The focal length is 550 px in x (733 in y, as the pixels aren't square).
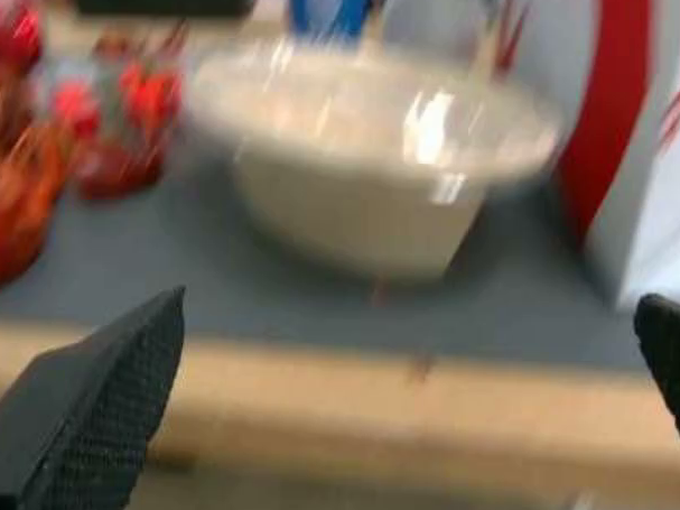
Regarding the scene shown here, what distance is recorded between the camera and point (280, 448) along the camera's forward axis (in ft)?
0.742

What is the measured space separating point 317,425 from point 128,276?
136mm

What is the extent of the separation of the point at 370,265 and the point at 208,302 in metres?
0.085

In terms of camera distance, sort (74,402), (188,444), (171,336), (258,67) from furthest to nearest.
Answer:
(258,67), (188,444), (171,336), (74,402)

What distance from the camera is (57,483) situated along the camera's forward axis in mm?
73

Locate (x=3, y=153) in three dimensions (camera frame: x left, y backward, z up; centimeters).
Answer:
(22.9, -38.1, 5.2)

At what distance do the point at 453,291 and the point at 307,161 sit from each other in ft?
0.318

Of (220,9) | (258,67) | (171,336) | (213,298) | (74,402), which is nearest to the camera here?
(74,402)

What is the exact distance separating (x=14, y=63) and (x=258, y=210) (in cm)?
39.0

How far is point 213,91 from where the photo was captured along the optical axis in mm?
321

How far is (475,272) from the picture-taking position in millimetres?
303

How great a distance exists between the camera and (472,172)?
0.770 feet

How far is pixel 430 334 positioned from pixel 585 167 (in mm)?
126

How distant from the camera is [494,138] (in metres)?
0.294

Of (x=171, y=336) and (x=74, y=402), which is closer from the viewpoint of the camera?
(x=74, y=402)

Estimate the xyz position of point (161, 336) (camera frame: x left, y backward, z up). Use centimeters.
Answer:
(3.4, -10.6, -1.2)

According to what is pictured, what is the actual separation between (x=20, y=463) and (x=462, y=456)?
0.175 m

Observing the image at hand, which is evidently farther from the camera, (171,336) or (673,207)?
(673,207)

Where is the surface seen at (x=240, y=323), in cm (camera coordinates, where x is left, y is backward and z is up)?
(4.8, -26.7, -2.6)

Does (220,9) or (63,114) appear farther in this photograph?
(220,9)

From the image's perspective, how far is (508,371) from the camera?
0.242 metres

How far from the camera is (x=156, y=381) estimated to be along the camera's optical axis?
0.103 m

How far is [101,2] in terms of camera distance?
29.03 inches
